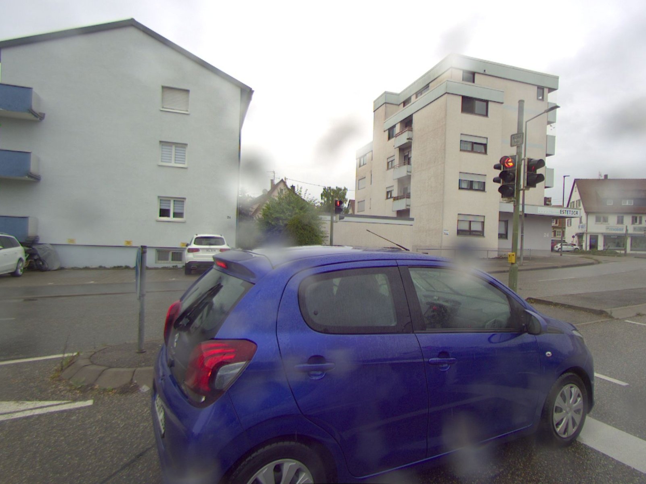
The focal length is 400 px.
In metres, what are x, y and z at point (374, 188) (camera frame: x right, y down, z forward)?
(5.33, -5.34, 40.76)

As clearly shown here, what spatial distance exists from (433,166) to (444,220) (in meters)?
4.14

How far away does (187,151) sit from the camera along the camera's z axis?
20.4 m

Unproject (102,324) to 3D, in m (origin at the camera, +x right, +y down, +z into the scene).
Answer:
(-10.39, 3.76, 19.40)

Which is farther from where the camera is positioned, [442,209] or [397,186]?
[397,186]

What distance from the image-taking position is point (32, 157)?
18.4 m

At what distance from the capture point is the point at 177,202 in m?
20.5

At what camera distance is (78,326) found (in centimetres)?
1903

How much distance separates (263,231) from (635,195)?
71705 millimetres

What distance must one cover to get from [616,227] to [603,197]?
17.5ft

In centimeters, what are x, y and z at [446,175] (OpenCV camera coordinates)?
(915, -474, 2894)

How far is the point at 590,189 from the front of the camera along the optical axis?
67712 millimetres

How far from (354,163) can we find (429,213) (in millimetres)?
23375

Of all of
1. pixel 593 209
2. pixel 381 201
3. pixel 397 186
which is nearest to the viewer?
pixel 397 186

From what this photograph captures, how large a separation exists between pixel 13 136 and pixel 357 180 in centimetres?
3760

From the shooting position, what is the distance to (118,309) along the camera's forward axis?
19515 mm

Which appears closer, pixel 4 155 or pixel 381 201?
pixel 4 155

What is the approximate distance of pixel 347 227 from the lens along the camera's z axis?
19783 millimetres

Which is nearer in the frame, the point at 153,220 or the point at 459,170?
the point at 153,220

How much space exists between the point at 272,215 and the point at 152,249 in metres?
6.58

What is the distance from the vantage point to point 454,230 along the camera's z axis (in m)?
29.2

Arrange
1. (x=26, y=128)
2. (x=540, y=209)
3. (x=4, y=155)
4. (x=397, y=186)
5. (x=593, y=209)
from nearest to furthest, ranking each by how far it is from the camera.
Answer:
(x=4, y=155)
(x=26, y=128)
(x=540, y=209)
(x=397, y=186)
(x=593, y=209)

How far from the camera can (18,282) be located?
11842mm
